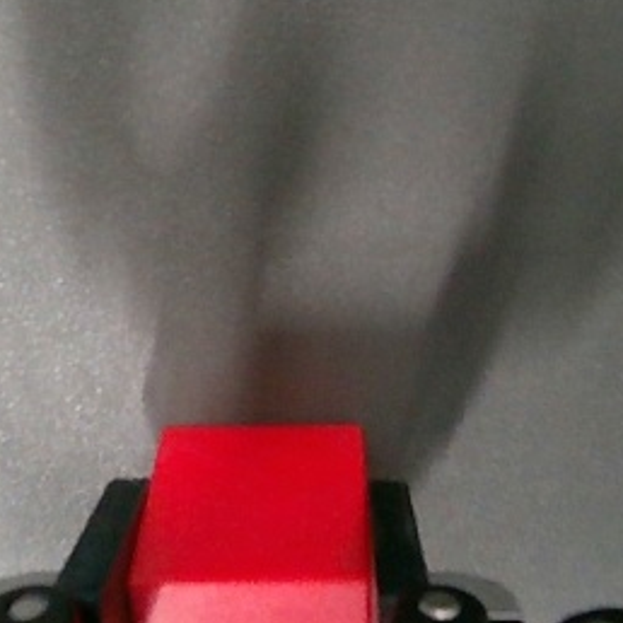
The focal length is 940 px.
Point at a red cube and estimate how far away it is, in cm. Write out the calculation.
Position in the image: (252, 590)
Endpoints: (129, 583), (375, 579)
Apparent span = √((375 - 129)² + (583 - 579)²) = 246 px
Real span ≈ 3.5 cm
Distance = focal length × real span / apparent span = 940 × 3.5 / 246 = 13.4 cm
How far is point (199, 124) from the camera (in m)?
0.139
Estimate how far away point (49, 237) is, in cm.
14.8
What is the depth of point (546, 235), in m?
0.147
